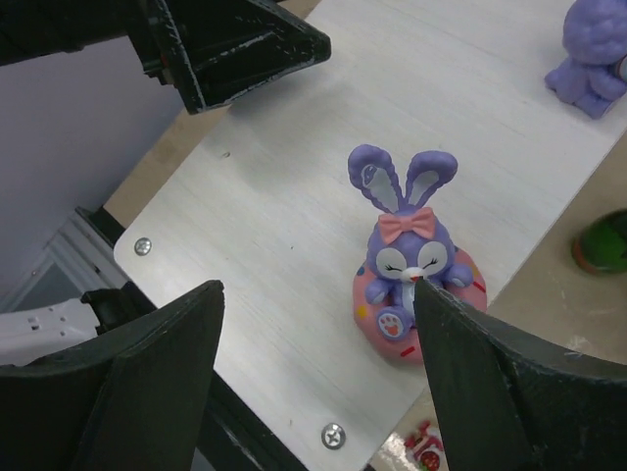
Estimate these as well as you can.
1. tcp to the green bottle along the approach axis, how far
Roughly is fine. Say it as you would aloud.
Eighteen centimetres.
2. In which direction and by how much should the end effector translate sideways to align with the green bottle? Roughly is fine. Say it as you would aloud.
Thirty-one centimetres right.
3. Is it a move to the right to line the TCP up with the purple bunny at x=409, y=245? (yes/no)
Yes.
